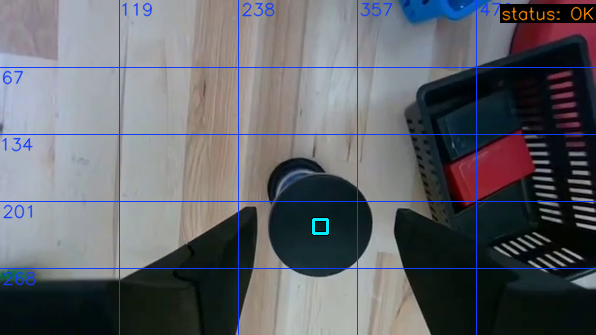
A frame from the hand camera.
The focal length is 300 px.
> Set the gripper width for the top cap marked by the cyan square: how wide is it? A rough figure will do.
~5cm.
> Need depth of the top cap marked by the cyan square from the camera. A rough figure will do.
~13cm.
